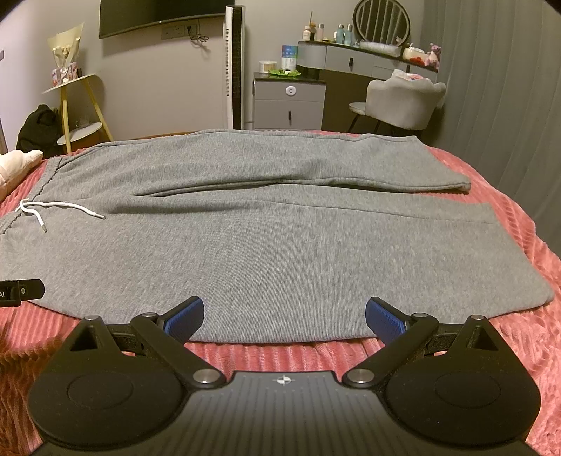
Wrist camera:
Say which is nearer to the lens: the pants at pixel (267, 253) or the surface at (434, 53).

The pants at pixel (267, 253) is closest.

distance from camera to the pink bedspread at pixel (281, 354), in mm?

I'd estimate 207 mm.

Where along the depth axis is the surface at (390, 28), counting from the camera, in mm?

1241 mm from the camera.

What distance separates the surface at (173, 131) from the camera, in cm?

180.9 cm or so.

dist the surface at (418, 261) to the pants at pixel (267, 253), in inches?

About 7.3 in, straight-line.

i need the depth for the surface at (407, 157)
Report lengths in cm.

About 51.8 cm from the camera.

